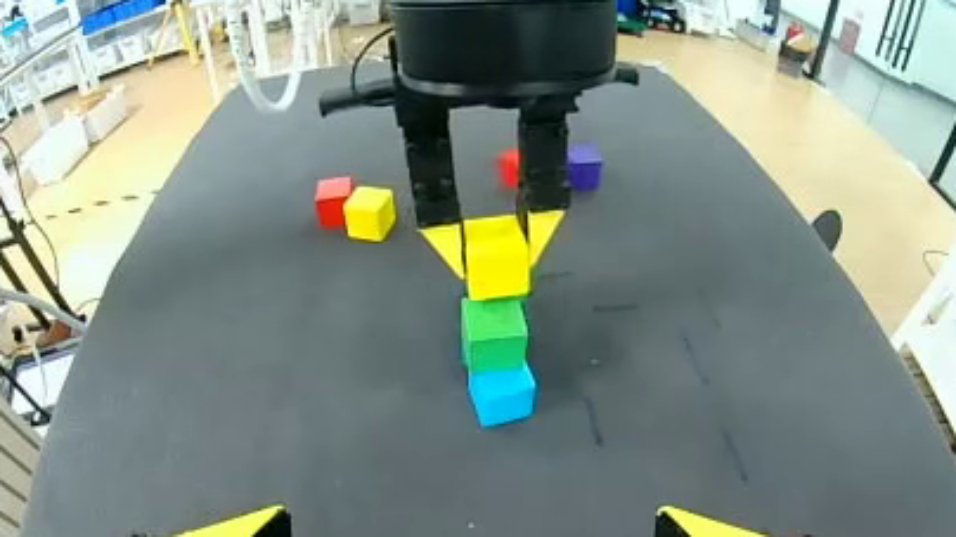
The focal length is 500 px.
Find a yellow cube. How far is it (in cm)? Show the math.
Pixel: (493, 240)
Edges: (495, 216), (499, 296)
Apparent span = √((499 - 495)² + (296 - 216)²) = 80 px
Actual span ≈ 4.2 cm
Depth = focal length × actual span / apparent span = 500 × 4.2 / 80 = 26.2 cm
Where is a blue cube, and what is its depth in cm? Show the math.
Pixel: (505, 391)
Edges: (474, 402), (536, 387)
Apparent span = √((536 - 474)² + (402 - 387)²) = 64 px
Actual span ≈ 3.4 cm
Depth = focal length × actual span / apparent span = 500 × 3.4 / 64 = 26.6 cm
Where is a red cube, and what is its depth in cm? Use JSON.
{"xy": [337, 190], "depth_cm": 37.9}
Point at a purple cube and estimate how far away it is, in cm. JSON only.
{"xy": [583, 157], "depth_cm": 42.4}
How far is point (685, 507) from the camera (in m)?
0.252
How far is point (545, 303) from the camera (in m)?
0.346
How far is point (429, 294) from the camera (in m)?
0.348
